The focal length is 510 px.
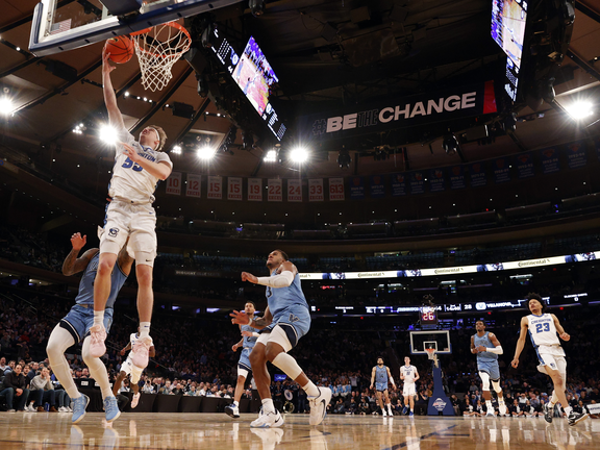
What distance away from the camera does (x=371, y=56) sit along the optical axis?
11104mm

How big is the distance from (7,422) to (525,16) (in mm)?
9267

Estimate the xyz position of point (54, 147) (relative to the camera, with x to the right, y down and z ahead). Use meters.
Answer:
(-11.02, -3.49, 22.67)

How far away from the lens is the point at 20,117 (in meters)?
19.9

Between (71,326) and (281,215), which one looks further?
(281,215)

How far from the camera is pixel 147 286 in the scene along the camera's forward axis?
4.66 metres

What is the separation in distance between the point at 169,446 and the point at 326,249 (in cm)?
2724

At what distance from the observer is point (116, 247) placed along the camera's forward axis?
4.46 metres

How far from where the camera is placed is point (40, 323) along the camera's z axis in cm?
1994

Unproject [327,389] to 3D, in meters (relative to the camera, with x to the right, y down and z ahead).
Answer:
(0.31, 1.84, 5.68)

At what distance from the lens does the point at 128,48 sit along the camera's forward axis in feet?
17.5

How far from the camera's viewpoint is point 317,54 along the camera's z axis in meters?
12.3

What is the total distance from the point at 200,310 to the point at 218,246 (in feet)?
12.8

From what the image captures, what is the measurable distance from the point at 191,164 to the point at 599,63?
18.1 meters

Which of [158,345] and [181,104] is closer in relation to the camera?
[181,104]

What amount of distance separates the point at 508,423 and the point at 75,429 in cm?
650

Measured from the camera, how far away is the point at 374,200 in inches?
1200

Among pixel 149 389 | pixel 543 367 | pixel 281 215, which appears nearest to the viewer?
pixel 543 367

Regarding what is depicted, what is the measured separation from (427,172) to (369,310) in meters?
8.67

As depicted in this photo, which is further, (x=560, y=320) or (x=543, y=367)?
(x=560, y=320)

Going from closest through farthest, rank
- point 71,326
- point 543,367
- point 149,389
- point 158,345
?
point 71,326
point 543,367
point 149,389
point 158,345

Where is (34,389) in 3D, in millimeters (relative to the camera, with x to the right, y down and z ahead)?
(-5709, 3533, 10863)

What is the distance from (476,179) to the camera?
2731 centimetres
